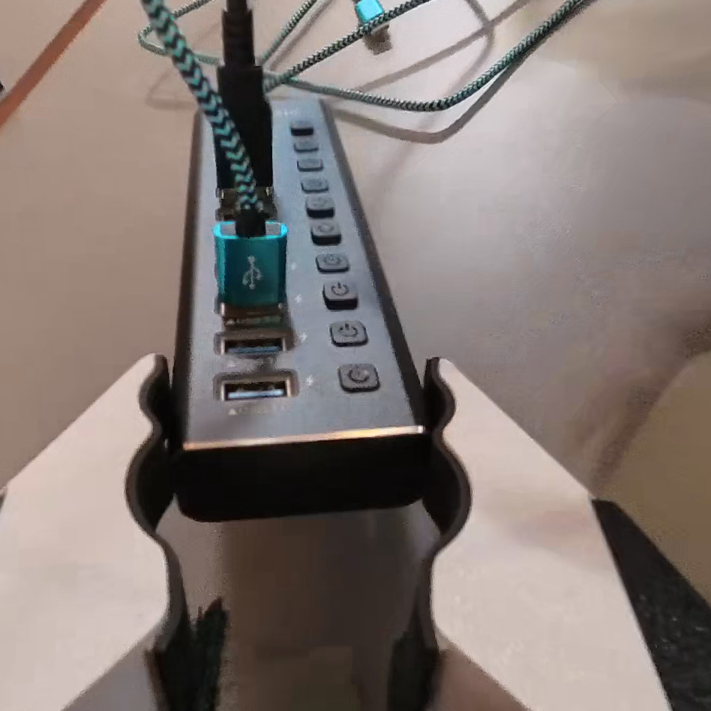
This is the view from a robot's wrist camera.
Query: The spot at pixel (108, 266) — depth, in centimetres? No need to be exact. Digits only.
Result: 25
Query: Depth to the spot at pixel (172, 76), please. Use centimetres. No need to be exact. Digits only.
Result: 31
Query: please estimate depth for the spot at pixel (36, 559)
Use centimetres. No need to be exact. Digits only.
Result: 7
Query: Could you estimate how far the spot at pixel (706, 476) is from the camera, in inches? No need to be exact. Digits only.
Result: 6
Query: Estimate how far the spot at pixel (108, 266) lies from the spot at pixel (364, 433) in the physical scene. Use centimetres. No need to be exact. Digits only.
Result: 18
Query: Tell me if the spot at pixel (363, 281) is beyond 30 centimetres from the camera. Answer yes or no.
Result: No
